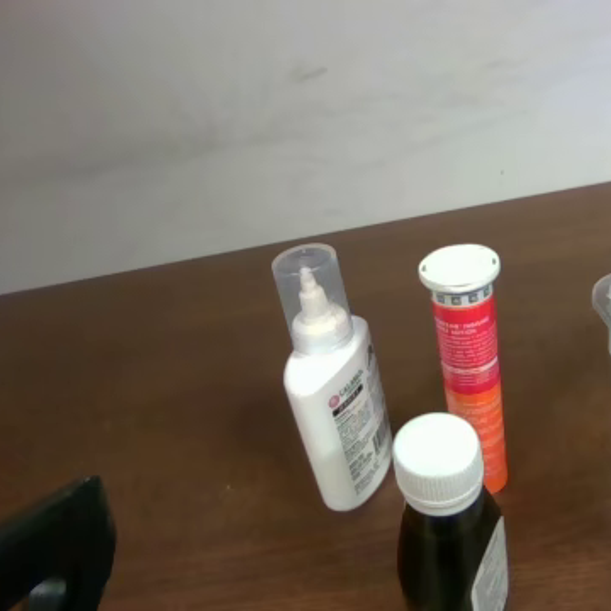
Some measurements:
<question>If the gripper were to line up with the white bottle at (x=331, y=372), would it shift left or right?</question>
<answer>I'm going with left.</answer>
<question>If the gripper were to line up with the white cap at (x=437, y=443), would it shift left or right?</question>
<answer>I'm going with right.</answer>
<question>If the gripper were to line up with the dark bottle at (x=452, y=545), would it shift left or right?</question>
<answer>I'm going with right.</answer>
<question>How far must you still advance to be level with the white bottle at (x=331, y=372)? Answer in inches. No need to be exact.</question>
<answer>Around 6 inches to go.</answer>
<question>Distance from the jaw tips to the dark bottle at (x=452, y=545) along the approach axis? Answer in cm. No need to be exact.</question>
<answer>Still 6 centimeters.</answer>
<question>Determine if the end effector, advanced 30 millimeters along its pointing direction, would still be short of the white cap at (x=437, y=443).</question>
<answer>yes</answer>
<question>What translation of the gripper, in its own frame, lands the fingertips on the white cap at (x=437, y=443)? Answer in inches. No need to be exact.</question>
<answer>It's 1 inch to the right, 2 inches down and 3 inches forward in the gripper's frame.</answer>
